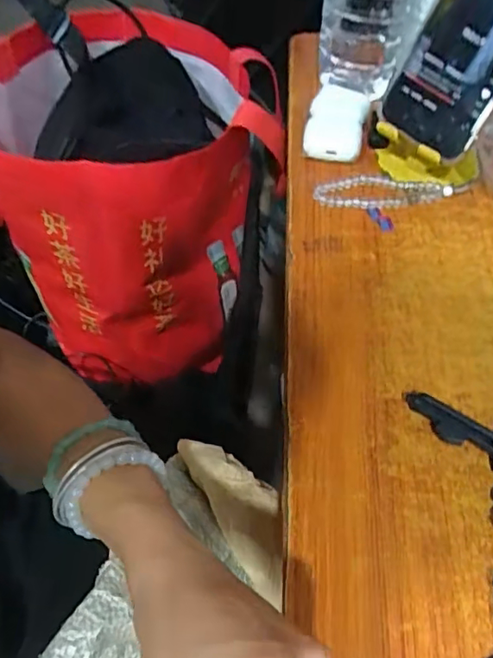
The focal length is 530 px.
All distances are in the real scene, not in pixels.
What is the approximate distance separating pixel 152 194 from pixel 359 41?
23.2 cm

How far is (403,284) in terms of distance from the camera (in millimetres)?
415

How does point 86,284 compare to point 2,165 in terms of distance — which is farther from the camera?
point 86,284

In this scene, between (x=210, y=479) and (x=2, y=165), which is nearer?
(x=210, y=479)

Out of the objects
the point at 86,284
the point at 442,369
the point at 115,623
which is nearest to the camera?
the point at 115,623

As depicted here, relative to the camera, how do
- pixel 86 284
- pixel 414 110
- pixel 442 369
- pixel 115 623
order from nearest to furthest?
1. pixel 115 623
2. pixel 442 369
3. pixel 414 110
4. pixel 86 284

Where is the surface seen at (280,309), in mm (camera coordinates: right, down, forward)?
(82, -27, 1237)

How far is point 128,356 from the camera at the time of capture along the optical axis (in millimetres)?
705

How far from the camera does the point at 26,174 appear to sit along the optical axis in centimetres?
53.6

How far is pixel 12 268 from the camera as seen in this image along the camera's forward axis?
1031 mm

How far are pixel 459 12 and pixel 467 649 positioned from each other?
0.451m

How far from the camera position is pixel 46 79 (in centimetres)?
70.2

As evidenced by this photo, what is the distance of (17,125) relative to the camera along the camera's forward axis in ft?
2.276

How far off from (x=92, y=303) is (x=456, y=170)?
1.316ft

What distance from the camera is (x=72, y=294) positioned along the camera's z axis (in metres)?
0.648

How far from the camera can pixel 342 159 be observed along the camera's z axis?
508 millimetres

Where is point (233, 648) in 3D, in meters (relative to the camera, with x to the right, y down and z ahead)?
(-0.005, 0.112, 0.165)

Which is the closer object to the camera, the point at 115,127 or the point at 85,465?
the point at 85,465

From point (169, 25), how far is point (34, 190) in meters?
0.290

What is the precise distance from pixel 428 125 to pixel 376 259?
0.365 feet

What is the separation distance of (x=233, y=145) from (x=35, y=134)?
0.795 feet

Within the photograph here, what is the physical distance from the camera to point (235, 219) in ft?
2.296

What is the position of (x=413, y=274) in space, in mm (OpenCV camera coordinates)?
(130, -36, 420)
